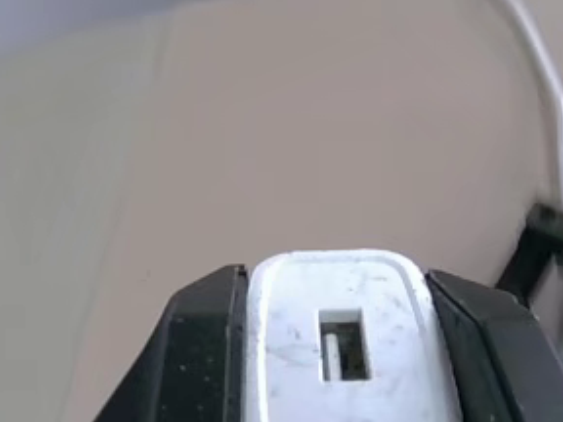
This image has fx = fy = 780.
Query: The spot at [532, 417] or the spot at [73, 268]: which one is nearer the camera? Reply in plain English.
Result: The spot at [532, 417], it seems.
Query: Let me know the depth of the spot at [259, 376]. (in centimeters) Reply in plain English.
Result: The depth is 7.8 cm.
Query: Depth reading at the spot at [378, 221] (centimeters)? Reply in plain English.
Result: 39.9 cm or so.
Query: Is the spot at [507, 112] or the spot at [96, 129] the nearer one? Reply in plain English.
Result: The spot at [507, 112] is the nearer one.
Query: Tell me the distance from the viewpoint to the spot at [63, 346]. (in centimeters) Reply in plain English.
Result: Roughly 39.0 cm.
